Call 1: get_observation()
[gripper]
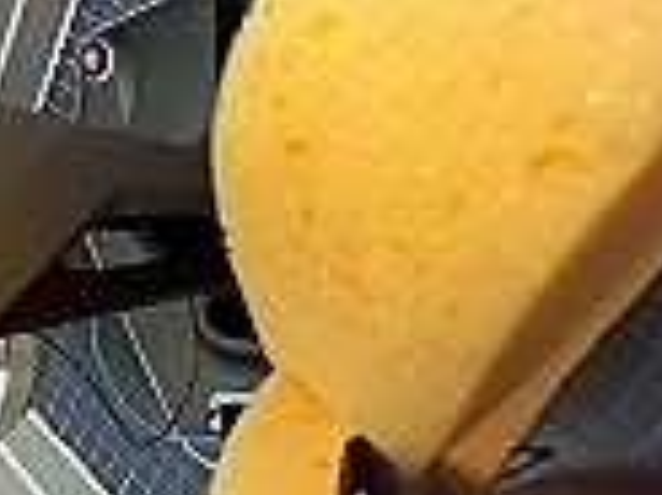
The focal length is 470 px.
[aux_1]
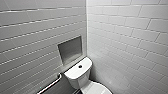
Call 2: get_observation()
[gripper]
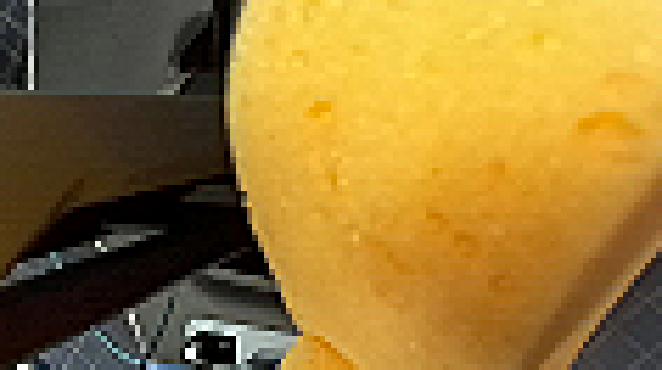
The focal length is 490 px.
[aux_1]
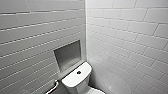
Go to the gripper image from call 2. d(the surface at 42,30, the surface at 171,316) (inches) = 13.0
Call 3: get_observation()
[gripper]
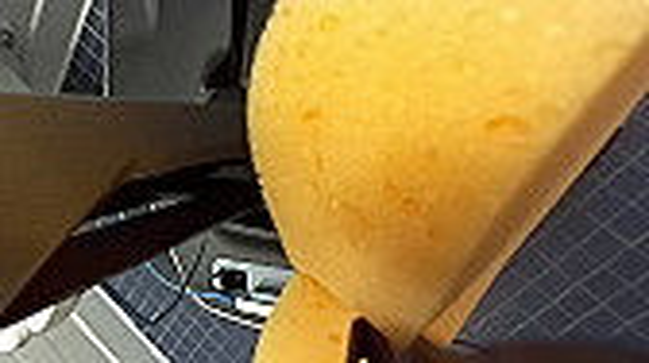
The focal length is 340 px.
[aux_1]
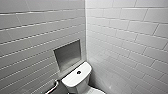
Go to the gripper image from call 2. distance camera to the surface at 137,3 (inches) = 18.8
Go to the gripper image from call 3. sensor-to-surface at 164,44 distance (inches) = 18.9
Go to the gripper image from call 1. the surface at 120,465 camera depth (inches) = 38.9
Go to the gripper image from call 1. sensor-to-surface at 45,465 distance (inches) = 39.8
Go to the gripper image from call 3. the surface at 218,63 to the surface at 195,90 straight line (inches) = 2.0
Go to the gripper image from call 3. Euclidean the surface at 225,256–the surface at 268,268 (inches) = 2.5
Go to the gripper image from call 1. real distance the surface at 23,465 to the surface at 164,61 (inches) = 37.6
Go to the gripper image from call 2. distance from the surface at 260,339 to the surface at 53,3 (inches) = 16.0
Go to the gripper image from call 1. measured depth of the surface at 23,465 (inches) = 38.6
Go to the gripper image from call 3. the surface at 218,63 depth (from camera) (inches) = 17.2
